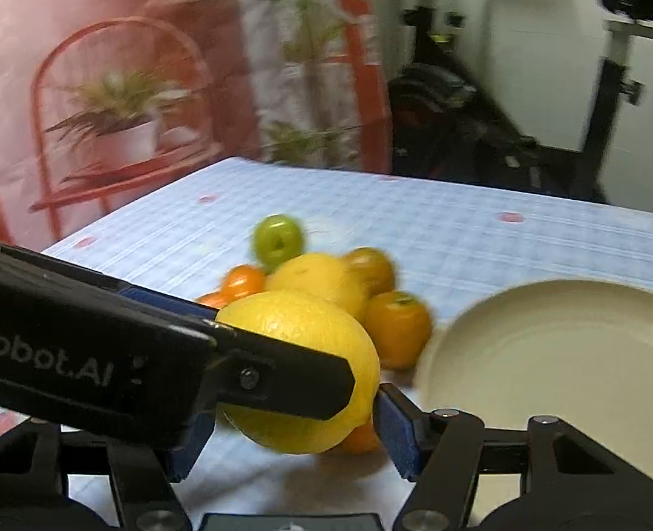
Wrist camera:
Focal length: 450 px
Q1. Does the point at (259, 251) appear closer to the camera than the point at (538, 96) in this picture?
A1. Yes

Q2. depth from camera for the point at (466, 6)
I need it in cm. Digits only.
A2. 130.4

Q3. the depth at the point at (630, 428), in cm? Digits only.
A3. 17.8

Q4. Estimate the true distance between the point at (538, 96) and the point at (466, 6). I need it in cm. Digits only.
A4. 40.2

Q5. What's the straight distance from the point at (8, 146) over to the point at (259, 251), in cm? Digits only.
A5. 78.3

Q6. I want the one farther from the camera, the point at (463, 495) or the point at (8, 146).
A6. point at (8, 146)

